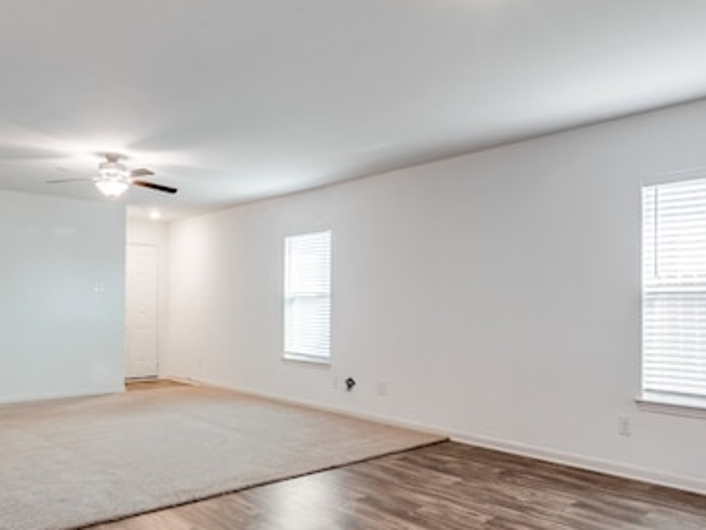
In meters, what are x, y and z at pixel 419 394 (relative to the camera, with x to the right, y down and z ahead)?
(0.62, 1.24, 5.62)

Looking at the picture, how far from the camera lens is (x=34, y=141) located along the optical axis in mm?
4662

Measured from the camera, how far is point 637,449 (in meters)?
4.18

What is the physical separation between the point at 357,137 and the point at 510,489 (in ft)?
9.23

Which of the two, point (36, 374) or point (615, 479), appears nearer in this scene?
point (615, 479)

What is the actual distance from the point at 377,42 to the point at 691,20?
58.1 inches

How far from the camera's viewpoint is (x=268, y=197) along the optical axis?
733 centimetres

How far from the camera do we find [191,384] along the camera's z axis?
844 cm

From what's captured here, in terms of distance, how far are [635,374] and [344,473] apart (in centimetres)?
217

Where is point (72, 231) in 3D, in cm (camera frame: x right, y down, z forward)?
(-359, -42, 728)

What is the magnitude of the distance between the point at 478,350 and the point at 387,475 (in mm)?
1494

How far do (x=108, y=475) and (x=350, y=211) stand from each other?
11.9ft

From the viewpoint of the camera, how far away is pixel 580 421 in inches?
177

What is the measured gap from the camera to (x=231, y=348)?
7.91 m

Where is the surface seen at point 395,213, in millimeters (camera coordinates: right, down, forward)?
(411, -509, 5961)

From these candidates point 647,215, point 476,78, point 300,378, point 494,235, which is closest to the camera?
point 476,78

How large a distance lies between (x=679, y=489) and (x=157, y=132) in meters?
4.44

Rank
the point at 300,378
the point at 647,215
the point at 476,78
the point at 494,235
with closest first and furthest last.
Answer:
the point at 476,78, the point at 647,215, the point at 494,235, the point at 300,378

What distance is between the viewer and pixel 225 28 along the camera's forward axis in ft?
9.37

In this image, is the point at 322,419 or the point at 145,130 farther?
the point at 322,419

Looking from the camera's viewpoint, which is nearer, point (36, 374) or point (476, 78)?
point (476, 78)

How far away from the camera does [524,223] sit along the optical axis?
4908 mm

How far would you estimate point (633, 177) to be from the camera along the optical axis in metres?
4.31
